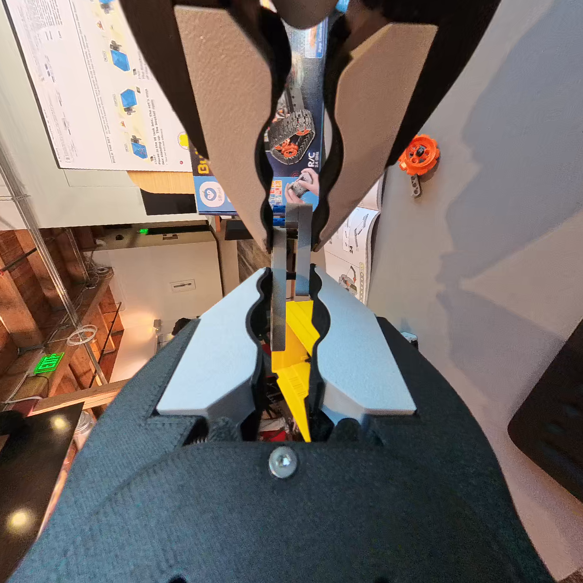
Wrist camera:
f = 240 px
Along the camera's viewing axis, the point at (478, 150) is 0.222 metres out.
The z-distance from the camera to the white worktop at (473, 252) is 0.240 metres.
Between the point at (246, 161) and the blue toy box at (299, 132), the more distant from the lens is the blue toy box at (299, 132).
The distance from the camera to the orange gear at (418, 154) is 0.253 metres.
